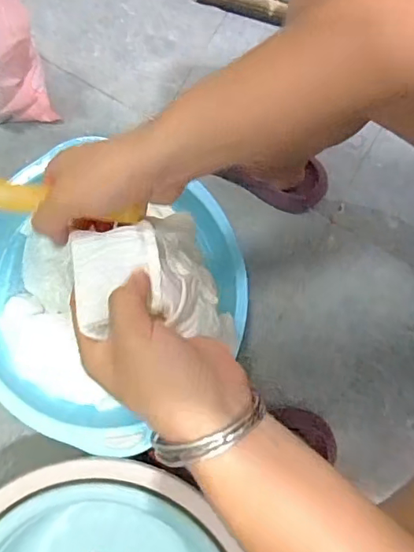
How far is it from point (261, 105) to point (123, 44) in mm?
590

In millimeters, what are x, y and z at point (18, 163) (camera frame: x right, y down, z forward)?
(-299, -178, 757)

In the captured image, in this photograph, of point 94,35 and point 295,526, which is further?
point 94,35

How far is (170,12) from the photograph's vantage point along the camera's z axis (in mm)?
780

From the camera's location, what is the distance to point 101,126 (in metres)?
0.758

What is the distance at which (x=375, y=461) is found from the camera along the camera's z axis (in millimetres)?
796

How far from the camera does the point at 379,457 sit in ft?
2.618

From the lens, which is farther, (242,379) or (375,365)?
(375,365)

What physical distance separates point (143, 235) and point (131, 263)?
0.066 ft

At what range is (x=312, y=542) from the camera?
0.263 meters

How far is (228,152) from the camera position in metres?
0.299

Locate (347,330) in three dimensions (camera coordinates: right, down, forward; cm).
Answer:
(19.9, 7.1, 79.4)

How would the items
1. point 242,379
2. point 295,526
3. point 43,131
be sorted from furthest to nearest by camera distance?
point 43,131 → point 242,379 → point 295,526

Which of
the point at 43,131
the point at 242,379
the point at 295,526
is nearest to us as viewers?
the point at 295,526

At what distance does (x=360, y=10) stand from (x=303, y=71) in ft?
0.132

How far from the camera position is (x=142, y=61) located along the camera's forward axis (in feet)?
2.529

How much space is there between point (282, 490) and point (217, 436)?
0.039 meters

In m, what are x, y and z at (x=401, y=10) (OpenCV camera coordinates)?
(0.100, -0.137, 0.257)

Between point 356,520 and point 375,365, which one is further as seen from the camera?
point 375,365

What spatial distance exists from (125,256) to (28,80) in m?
0.528

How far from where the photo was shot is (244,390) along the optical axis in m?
0.290

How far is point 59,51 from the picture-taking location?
76.2 cm

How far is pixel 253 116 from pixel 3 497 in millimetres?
516
